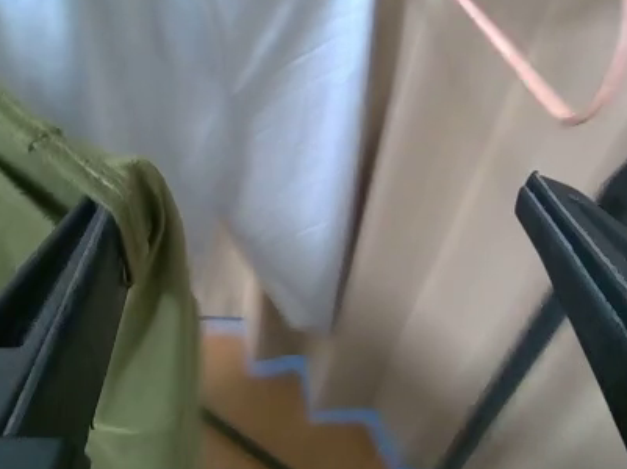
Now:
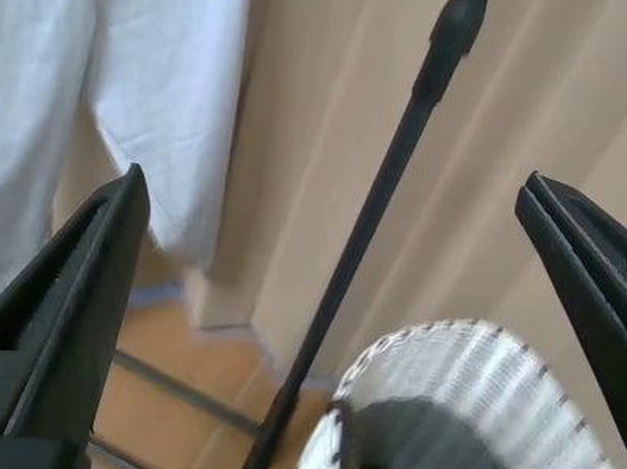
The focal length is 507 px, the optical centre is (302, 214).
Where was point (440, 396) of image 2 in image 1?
out of view
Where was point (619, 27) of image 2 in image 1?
out of view
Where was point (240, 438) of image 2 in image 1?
out of view
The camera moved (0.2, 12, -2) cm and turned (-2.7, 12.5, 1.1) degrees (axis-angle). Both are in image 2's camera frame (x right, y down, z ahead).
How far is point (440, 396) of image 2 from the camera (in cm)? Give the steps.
Same point in image 1: out of view, so can't triangulate
Depth by eye: about 67.0 cm
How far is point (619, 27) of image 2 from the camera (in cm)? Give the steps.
Same point in image 1: out of view, so can't triangulate
Depth by eye: about 55.1 cm
